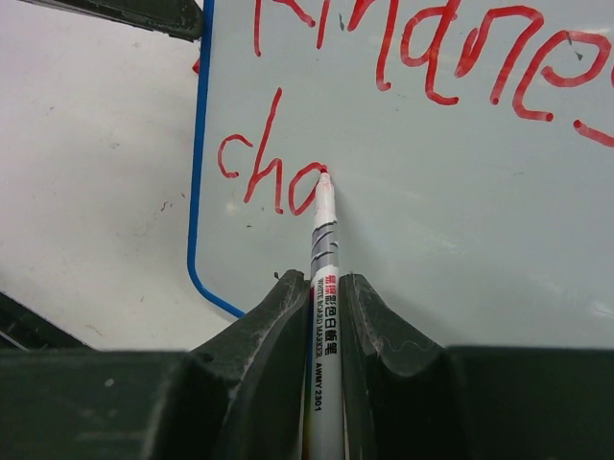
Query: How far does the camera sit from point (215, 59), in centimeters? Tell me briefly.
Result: Approximately 20.2 centimetres.
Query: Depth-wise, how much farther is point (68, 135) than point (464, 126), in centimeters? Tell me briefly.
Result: Close to 22.1 centimetres.
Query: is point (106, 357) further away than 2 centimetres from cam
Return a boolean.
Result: true
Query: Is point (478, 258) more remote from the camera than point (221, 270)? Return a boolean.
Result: false
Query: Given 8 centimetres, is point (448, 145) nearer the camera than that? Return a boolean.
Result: false
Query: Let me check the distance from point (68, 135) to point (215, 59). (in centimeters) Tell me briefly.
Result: Roughly 23.7 centimetres.
